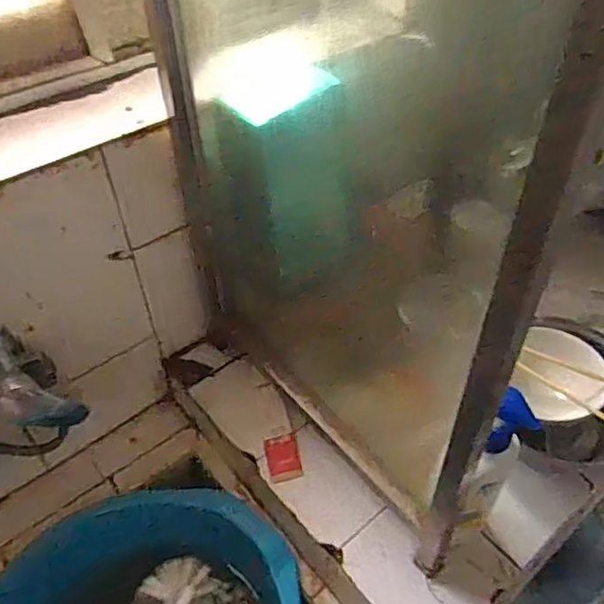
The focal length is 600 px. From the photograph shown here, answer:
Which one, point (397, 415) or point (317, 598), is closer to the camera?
point (317, 598)

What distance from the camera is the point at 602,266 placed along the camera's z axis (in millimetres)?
950

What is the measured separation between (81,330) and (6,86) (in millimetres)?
290

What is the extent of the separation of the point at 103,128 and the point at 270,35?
28.1cm

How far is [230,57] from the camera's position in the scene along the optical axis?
2.582ft

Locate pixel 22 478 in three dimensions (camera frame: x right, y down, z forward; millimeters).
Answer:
(-392, 248, 861)

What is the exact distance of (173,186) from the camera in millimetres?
711

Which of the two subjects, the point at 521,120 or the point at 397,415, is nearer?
the point at 397,415

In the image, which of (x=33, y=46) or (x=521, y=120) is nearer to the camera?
(x=33, y=46)

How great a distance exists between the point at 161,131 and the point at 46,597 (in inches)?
22.76

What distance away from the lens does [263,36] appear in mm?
792

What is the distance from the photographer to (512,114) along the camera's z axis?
3.144 feet

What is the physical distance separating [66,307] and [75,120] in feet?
0.715

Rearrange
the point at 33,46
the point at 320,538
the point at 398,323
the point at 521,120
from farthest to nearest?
the point at 521,120
the point at 398,323
the point at 320,538
the point at 33,46

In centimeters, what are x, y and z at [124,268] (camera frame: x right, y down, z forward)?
(-22.0, -4.2, 75.0)

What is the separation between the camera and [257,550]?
0.771m

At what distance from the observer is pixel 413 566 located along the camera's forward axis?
0.684 meters

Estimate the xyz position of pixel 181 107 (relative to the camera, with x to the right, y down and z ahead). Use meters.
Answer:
(-0.127, -0.206, 0.636)

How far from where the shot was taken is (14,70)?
63.8 cm

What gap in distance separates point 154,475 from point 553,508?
21.97 inches

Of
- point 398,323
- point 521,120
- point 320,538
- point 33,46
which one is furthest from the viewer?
point 521,120

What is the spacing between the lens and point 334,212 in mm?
777

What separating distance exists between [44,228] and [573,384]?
0.659m
